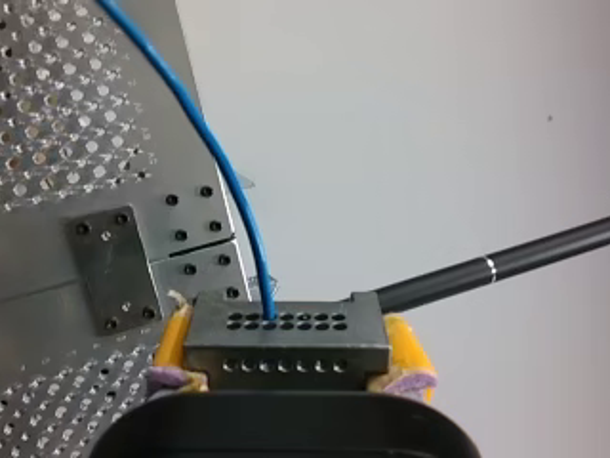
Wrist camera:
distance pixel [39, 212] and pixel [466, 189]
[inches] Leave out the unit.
37.8
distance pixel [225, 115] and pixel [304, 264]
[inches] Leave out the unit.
12.6
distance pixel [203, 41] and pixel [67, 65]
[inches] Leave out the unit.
24.3
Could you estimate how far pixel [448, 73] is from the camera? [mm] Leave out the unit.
1191
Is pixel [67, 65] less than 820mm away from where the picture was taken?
yes
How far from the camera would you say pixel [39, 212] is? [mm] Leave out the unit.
440
